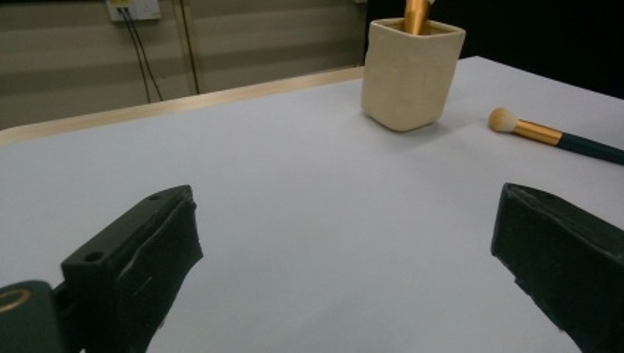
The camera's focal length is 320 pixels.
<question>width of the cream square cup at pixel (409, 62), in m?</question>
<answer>Maybe 0.098 metres.</answer>
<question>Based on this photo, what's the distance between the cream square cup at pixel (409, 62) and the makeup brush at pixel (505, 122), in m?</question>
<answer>roughly 0.151 metres</answer>
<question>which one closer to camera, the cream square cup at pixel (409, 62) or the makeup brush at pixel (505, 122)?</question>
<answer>The cream square cup, it seems.</answer>
